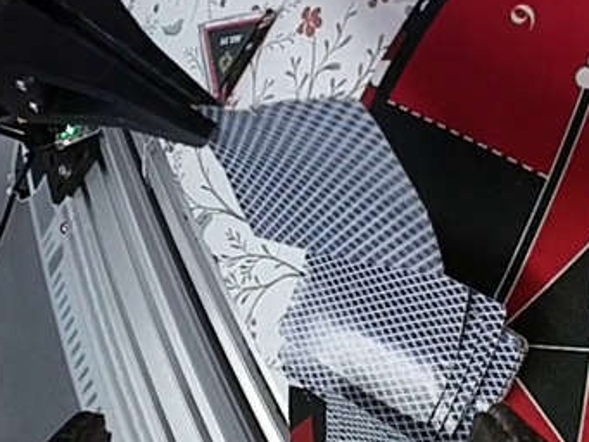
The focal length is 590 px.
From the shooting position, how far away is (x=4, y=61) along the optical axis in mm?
149

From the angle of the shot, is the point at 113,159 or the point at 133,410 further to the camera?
the point at 113,159

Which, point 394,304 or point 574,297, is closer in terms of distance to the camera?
point 574,297

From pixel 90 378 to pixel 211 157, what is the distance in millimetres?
189

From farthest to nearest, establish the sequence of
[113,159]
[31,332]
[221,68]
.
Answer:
1. [31,332]
2. [113,159]
3. [221,68]

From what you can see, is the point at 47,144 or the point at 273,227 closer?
the point at 273,227

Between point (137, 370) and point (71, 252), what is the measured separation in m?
0.126

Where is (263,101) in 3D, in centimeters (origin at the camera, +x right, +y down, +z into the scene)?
(-1.8, -6.8, 33.0)

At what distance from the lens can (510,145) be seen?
226 millimetres

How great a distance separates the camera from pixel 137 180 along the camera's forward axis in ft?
1.324

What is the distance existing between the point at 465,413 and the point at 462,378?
0.014 m

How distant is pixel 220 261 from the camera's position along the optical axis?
13.04 inches

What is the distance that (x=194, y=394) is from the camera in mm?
328

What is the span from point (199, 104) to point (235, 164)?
0.073 ft

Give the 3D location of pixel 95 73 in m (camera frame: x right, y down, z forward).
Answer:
(-0.058, -0.042, 0.162)

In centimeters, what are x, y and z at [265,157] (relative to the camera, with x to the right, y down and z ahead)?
(-0.9, -1.8, 17.2)

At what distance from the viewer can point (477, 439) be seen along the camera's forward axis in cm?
9.5

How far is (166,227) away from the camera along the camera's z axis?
14.63 inches

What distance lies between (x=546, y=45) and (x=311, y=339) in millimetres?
159

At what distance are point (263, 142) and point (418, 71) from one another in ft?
0.400

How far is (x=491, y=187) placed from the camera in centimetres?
23.0

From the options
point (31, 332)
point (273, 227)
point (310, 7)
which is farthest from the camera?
point (31, 332)

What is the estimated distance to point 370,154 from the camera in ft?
0.461
